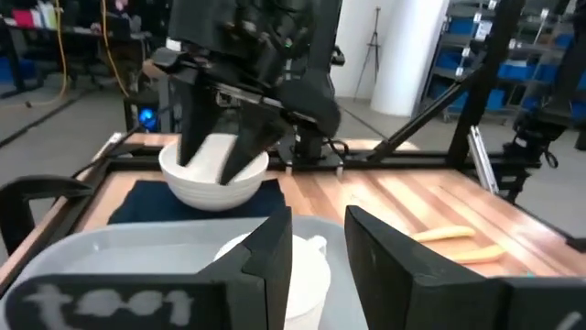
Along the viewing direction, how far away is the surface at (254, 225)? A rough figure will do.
Approximately 38 cm

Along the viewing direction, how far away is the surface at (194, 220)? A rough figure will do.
Approximately 39 cm

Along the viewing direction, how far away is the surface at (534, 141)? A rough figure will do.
Approximately 75 cm

